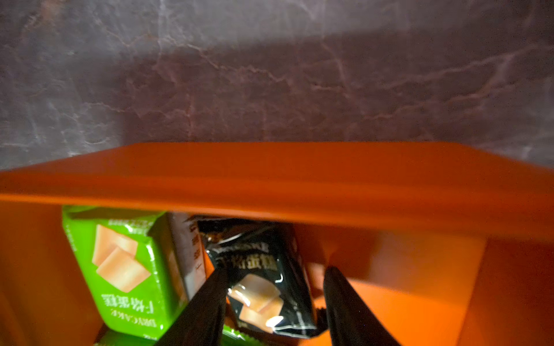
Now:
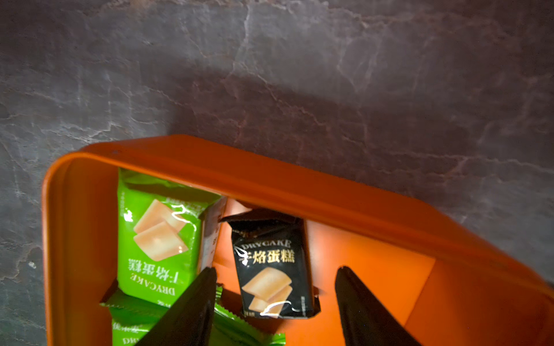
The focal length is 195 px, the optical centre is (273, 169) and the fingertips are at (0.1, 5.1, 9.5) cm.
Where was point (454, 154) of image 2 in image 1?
[486, 56]
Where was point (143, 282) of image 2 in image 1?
[124, 316]
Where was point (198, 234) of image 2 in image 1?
[158, 253]
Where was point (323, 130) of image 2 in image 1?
[284, 86]
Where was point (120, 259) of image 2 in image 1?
[94, 297]
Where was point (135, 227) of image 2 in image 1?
[93, 259]
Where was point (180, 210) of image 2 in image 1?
[127, 231]
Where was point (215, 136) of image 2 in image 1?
[167, 135]
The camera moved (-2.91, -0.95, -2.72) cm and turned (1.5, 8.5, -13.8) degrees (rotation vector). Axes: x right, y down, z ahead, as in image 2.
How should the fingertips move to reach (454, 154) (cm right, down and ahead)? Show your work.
In image 1: (486, 56)
Lens distortion: small, but non-square pixels can throw off triangulation
Depth by eye ≈ 10.7 cm
Right of the camera = (x - centre x) * depth / focal length = (454 - 273) * 10.7 / 195 = 9.9 cm
Down from the camera = (y - centre y) * depth / focal length = (154 - 169) * 10.7 / 195 = -0.8 cm
From the fingertips = (right, down, depth) - fingertips = (9.9, -0.8, 10.7) - (0.1, 5.1, 9.5) = (9.8, -5.9, 1.2) cm
Is that point where the fingertips would close? no
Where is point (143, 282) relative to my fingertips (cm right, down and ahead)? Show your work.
In image 1: (124, 316)
Lens distortion: small
Without the rotation = (124, 316) rotated by (-1.5, -8.5, 13.8) degrees = (29, 297)
Shift in x = 29 - 143 = -114 px
Pixels from centre = 29 - 273 = -244 px
Depth = (focal length * move right - pixels from centre * move ahead) / shift = (195 * (-2.91) - (-244) * (-2.72)) / (-114) = (-567.45 - 663.68) / (-114) = -1231.13 / (-114) = 10.8 cm
Right of the camera ≈ -7.2 cm
Down from the camera ≈ 5.8 cm
From the fingertips = (right, down, depth) - fingertips = (-7.2, 5.8, 10.8) - (0.1, 5.1, 9.5) = (-7.3, 0.7, 1.3) cm
Is that point where the fingertips would close? no
